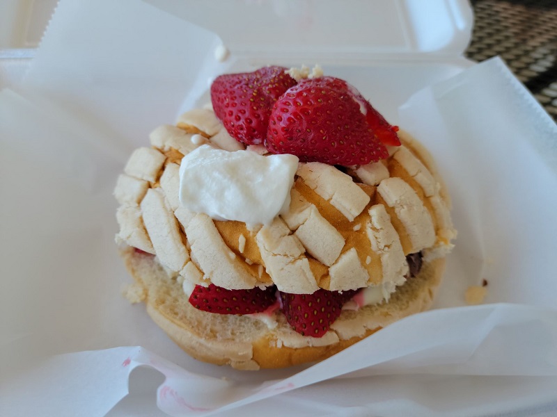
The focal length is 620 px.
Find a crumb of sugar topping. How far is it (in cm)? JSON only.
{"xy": [305, 72], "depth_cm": 22.9}
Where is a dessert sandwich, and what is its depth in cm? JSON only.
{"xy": [281, 222], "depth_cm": 20.0}
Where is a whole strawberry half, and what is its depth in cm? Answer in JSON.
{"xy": [328, 125], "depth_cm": 20.1}
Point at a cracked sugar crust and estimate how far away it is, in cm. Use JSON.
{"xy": [298, 234], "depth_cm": 20.0}
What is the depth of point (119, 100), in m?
0.282
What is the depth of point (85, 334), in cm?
24.0
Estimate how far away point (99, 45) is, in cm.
27.3
